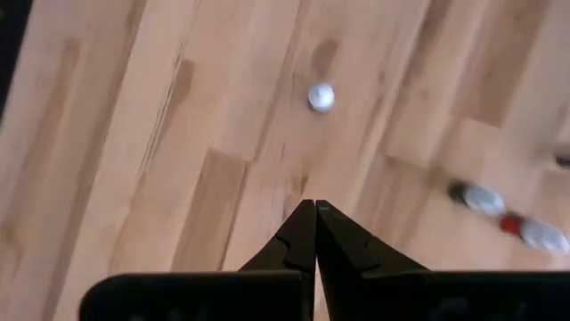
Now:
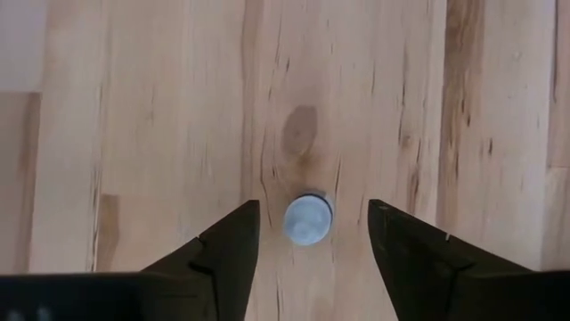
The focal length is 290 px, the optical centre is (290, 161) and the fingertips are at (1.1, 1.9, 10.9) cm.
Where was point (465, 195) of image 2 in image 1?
[405, 115]
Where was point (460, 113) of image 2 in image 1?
[415, 72]
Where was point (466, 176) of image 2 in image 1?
[409, 105]
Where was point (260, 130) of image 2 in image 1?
[300, 47]
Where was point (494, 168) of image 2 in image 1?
[425, 104]
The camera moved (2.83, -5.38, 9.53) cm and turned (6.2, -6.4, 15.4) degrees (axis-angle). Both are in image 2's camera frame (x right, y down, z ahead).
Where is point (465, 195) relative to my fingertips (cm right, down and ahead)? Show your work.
Same point in image 1: (405, 115)
Lens distortion: small
With the camera's turn undone = (405, 115) rotated by (-6.2, 6.4, -15.4) degrees = (429, 111)
Disparity in y = 111 - 195 = -84 px
Pixels from centre = 111 - 161 = -50 px
Depth = (focal length * move down - pixels from centre * move ahead) / disparity = (290 * (-5.38) - (-50) * 9.53) / (-84) = (-1560.2 - (-476.5)) / (-84) = -1083.7 / (-84) = 12.9 cm
Right of the camera = (x - centre x) * depth / focal length = (465 - 290) * 12.9 / 290 = 7.8 cm
Down from the camera = (y - centre y) * depth / focal length = (195 - 161) * 12.9 / 290 = 1.5 cm
Offset = (right, down, depth) - fingertips = (7.8, 1.5, 12.9) - (1.1, 1.9, 10.9) = (6.7, -0.4, 2.0) cm
Is that point where the fingertips would close? no
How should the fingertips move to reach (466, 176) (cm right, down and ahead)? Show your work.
Same point in image 1: (409, 105)
Lens distortion: small
With the camera's turn undone = (409, 105) rotated by (-6.2, 6.4, -15.4) degrees = (429, 100)
Disparity in y = 100 - 176 = -76 px
Pixels from centre = 100 - 161 = -61 px
Depth = (focal length * move down - pixels from centre * move ahead) / disparity = (290 * (-5.38) - (-61) * 9.53) / (-76) = (-1560.2 - (-581.33)) / (-76) = -978.87 / (-76) = 12.9 cm
Right of the camera = (x - centre x) * depth / focal length = (466 - 290) * 12.9 / 290 = 7.8 cm
Down from the camera = (y - centre y) * depth / focal length = (176 - 161) * 12.9 / 290 = 0.7 cm
Offset = (right, down, depth) - fingertips = (7.8, 0.7, 12.9) - (1.1, 1.9, 10.9) = (6.7, -1.2, 2.0) cm
Is that point where the fingertips would close? no
